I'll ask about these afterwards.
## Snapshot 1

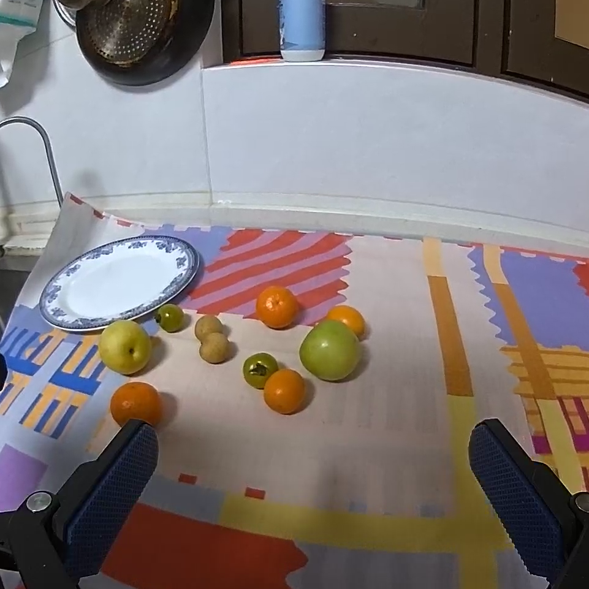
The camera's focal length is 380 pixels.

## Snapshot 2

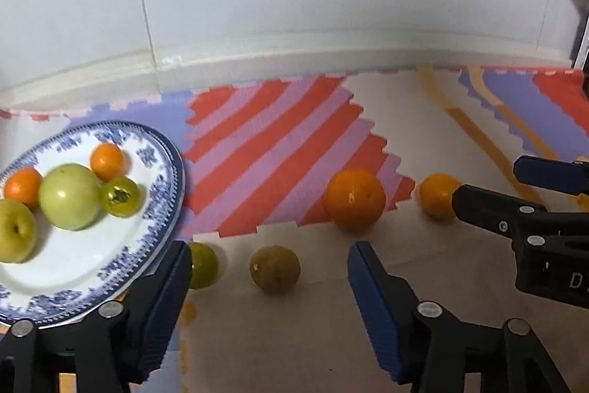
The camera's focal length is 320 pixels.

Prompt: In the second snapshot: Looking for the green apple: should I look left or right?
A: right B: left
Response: B

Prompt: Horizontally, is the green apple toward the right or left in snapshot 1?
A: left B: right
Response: A

